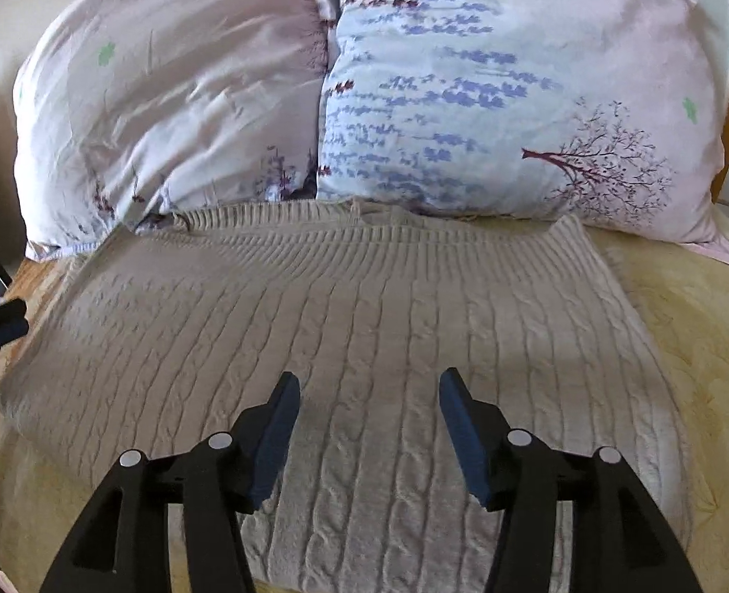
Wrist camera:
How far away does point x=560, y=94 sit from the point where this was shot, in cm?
15.4 cm
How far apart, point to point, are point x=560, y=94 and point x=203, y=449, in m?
0.260 m
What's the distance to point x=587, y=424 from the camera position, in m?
0.107 m
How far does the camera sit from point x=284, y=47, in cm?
20.5 cm
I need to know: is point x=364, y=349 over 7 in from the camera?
no
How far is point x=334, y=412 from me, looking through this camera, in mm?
128 mm
